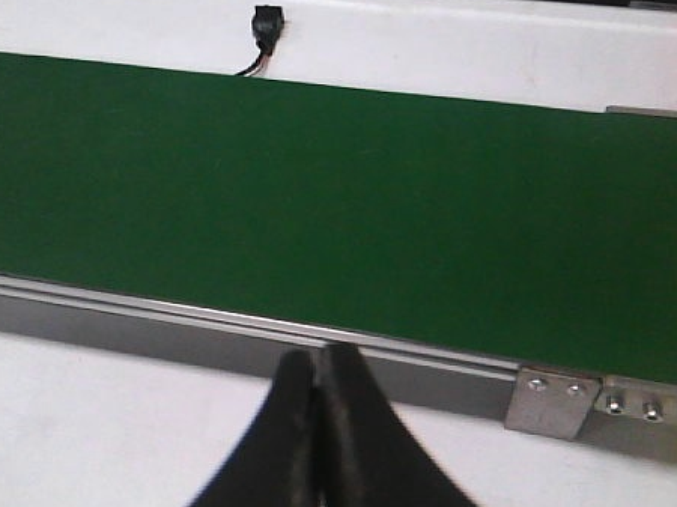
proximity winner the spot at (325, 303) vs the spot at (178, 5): the spot at (325, 303)
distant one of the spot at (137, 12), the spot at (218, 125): the spot at (137, 12)
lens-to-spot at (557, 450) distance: 36.9 cm
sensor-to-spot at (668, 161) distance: 37.0 cm
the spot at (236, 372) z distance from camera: 40.1 cm
